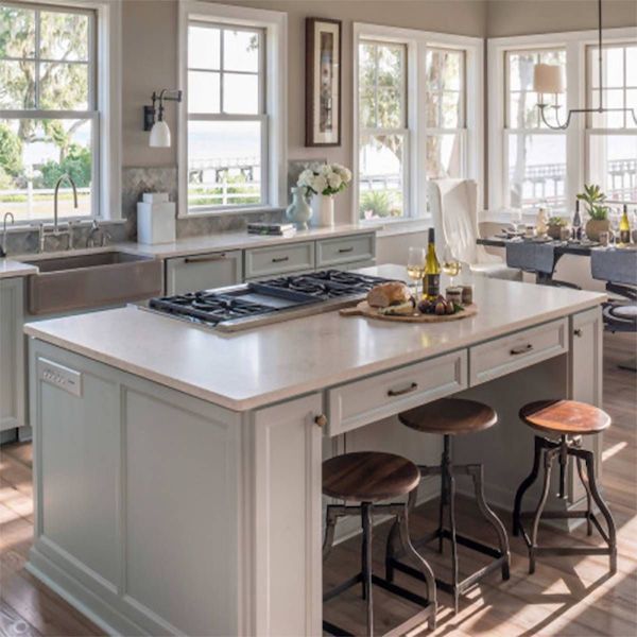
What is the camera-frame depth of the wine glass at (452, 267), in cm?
354.9
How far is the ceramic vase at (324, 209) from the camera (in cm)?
662.1
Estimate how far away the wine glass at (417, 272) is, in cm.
346.9
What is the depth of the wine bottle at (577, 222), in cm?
645.7
